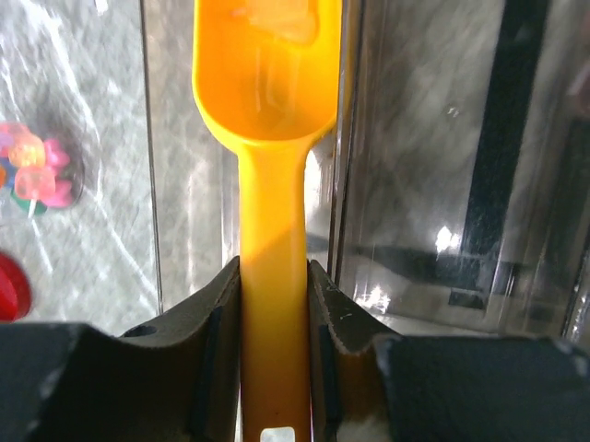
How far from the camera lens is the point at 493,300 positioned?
0.179m

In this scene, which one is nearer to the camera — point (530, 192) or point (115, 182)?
point (530, 192)

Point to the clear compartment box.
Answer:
(415, 184)

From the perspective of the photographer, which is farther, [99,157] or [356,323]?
[99,157]

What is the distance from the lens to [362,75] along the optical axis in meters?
0.172

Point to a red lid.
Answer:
(9,290)

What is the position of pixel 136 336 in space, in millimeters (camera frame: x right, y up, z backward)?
(-31, -22, -71)

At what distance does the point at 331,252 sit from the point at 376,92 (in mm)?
86

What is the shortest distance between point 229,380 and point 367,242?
111 mm

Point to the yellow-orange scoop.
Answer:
(267,84)

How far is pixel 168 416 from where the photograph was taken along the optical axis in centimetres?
6.0

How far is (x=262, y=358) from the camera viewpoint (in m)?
0.114

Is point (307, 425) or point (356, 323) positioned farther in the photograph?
point (307, 425)

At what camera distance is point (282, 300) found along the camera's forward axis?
118 millimetres

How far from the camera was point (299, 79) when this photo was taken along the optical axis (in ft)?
0.507

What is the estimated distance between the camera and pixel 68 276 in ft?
0.901

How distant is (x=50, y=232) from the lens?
0.882 feet

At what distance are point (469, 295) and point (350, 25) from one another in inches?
5.69

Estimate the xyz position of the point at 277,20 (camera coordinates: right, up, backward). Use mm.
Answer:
(-7, 89, -158)

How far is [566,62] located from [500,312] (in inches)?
4.57
